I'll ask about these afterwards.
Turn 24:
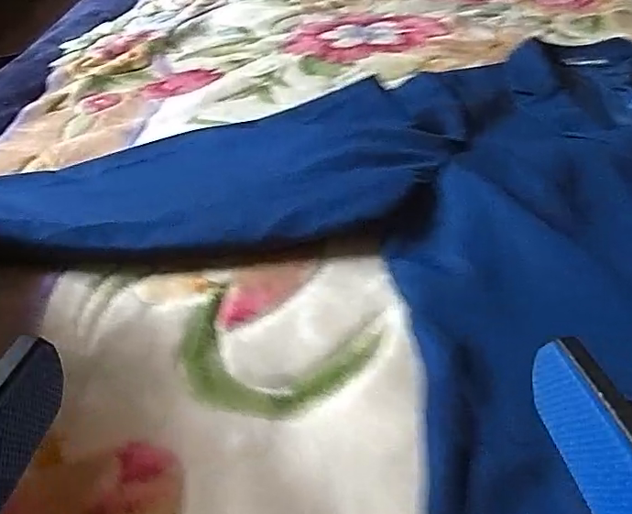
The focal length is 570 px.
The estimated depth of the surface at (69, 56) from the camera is 25.6 inches.
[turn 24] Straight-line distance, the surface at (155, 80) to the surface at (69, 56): 6.7 inches.
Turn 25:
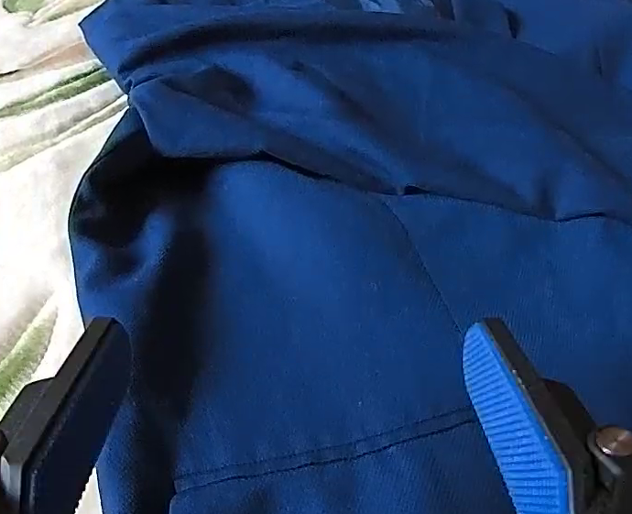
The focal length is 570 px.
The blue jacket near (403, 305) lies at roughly 8.1 inches from the camera.
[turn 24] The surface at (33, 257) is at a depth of 13.5 inches.
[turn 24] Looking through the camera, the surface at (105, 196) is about 14.8 inches away.
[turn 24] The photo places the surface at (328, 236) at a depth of 13.7 inches.
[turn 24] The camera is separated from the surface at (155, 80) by 23.0 inches.
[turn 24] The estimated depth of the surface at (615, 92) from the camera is 18.4 inches.
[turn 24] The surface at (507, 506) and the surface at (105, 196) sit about 12.5 inches from each other.
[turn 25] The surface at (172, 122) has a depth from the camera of 10.0 inches.
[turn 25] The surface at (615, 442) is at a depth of 3.5 inches.
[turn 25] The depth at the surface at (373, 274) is 8.5 inches.
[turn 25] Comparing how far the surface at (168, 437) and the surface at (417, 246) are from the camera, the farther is the surface at (417, 246).
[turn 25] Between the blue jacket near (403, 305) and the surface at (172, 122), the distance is 5.4 inches.
